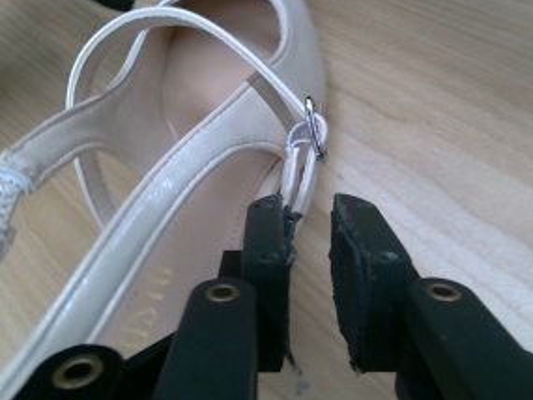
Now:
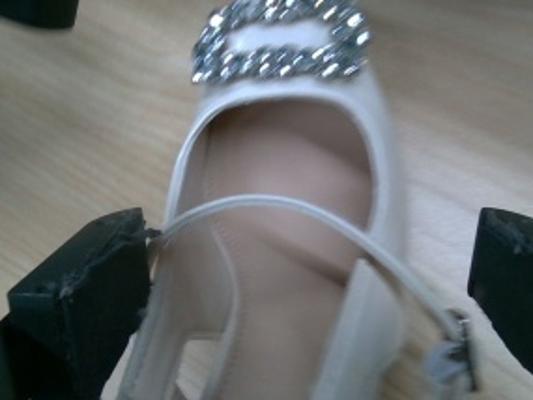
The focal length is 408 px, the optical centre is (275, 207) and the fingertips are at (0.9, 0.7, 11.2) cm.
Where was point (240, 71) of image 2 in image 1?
out of view
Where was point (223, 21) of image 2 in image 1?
out of view
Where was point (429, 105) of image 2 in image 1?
[367, 30]
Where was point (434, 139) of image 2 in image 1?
[368, 56]
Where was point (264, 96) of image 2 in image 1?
out of view
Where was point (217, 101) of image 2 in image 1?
out of view
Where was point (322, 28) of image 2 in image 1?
out of view
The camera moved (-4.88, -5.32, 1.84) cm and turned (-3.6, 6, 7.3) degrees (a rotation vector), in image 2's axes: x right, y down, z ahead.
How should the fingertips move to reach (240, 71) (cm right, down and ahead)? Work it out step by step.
In image 1: out of view, so can't triangulate
Depth by eye ≈ 12.8 cm
Right of the camera = (x − centre x) × depth ÷ focal length = (240 − 275) × 12.8 ÷ 408 = -1.1 cm
Down from the camera = (y − centre y) × depth ÷ focal length = (71 − 207) × 12.8 ÷ 408 = -4.3 cm
From the fingertips = (right, down, depth) − fingertips = (-1.1, -4.3, 12.8) − (0.9, 0.7, 11.2) = (-2.0, -5.0, 1.6) cm
Between the fingers? no
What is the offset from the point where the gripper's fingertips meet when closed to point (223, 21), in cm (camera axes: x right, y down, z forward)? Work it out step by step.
In image 1: out of view, so can't triangulate
Depth by eye ≈ 14.3 cm
Right of the camera = (x − centre x) × depth ÷ focal length = (223 − 275) × 14.3 ÷ 408 = -1.8 cm
Down from the camera = (y − centre y) × depth ÷ focal length = (21 − 207) × 14.3 ÷ 408 = -6.5 cm
From the fingertips = (right, down, depth) − fingertips = (-1.8, -6.5, 14.3) − (0.9, 0.7, 11.2) = (-2.7, -7.2, 3.1) cm
Between the fingers? no
